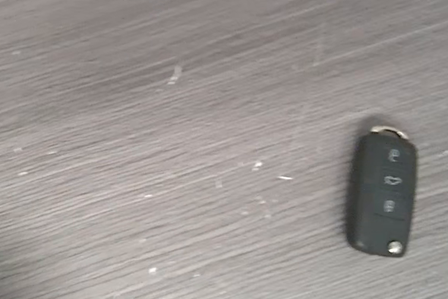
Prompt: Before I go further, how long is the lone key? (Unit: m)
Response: 0.070

